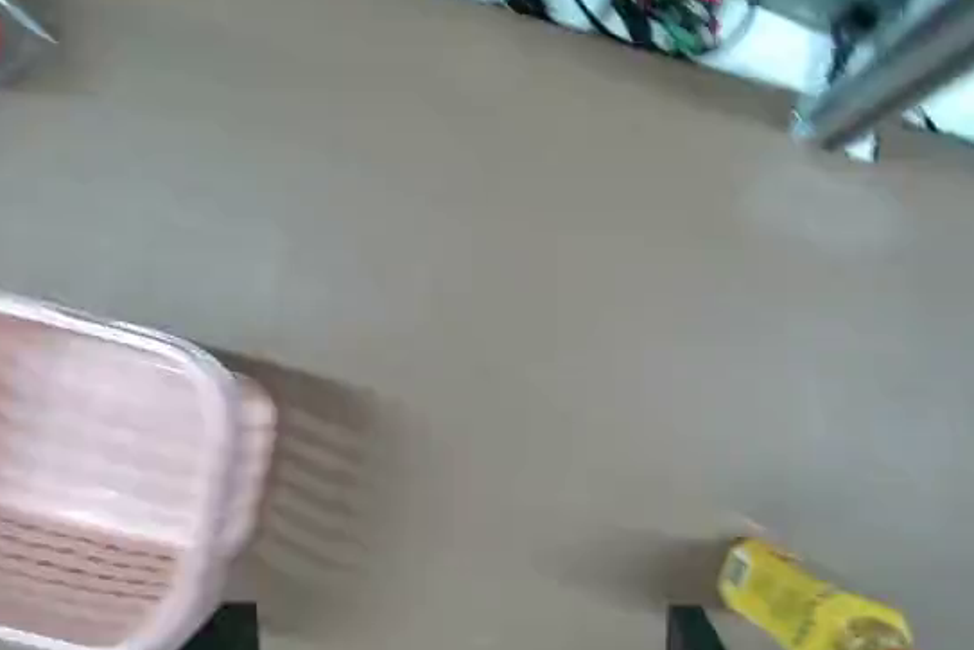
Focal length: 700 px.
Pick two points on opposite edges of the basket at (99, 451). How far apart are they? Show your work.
Actual span ≈ 19.5 cm
Opposite edges: (33, 647), (109, 324)
Apparent span = √((109 − 33)² + (647 − 324)²) = 332 px
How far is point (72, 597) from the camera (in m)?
0.461
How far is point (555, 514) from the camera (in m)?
0.586
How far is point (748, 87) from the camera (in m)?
0.589
